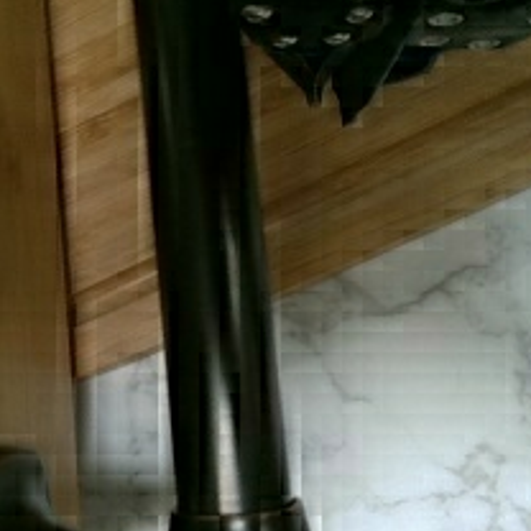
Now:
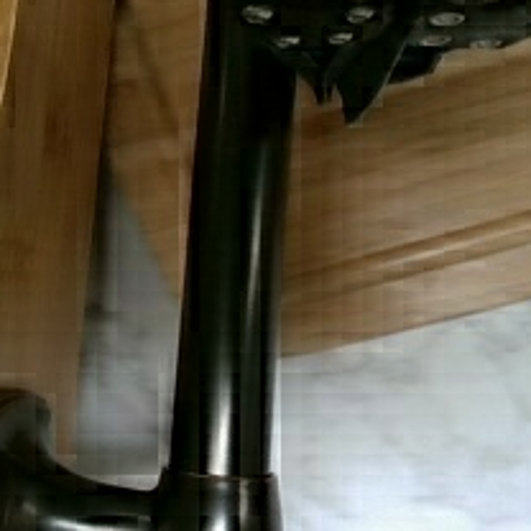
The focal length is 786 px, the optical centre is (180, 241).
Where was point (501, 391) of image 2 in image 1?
[321, 375]
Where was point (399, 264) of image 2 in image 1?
hidden
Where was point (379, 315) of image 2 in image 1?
hidden
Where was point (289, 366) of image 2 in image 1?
[106, 381]
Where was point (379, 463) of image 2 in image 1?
hidden
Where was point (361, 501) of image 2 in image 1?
hidden
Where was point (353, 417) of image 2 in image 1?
hidden
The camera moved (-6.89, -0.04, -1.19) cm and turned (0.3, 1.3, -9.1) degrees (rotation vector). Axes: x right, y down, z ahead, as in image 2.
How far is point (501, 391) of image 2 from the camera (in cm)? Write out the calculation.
Same point in image 1: (321, 375)
Lens distortion: small
Corrected for the turn = (321, 375) rotated by (-0.3, -1.3, 9.1) degrees = (280, 398)
Parallax in x = 280 − 501 = -221 px
Pixels from centre = 280 − 180 = 100 px
Depth = (focal length × move right − pixels from centre × move ahead) ÷ parallax = (786 × (-6.89) − 100 × (-1.19)) ÷ (-221) = (-5415.54 − (-119)) ÷ (-221) = -5296.54 ÷ (-221) = 24.0 cm
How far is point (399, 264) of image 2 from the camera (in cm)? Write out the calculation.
Same point in image 1: hidden, so can't triangulate
Depth ≈ 23.8 cm
